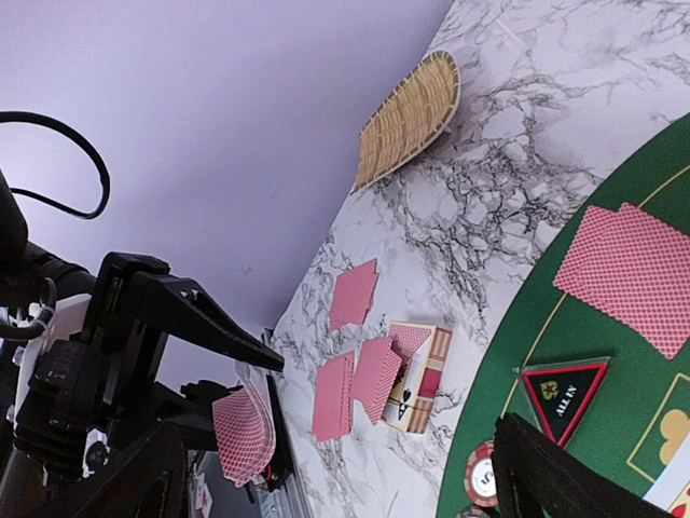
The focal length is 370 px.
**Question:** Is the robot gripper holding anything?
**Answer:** Yes, it is holding playing cards with a red-patterned back.

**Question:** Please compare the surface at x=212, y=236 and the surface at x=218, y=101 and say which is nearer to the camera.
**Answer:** the surface at x=218, y=101

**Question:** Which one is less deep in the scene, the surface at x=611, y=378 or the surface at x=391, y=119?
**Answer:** the surface at x=611, y=378

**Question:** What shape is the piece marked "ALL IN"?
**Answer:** It is a triangle.

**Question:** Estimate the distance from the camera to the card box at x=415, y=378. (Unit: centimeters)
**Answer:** 28.5 cm

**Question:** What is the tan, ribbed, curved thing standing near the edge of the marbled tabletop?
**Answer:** A woven basket or tray

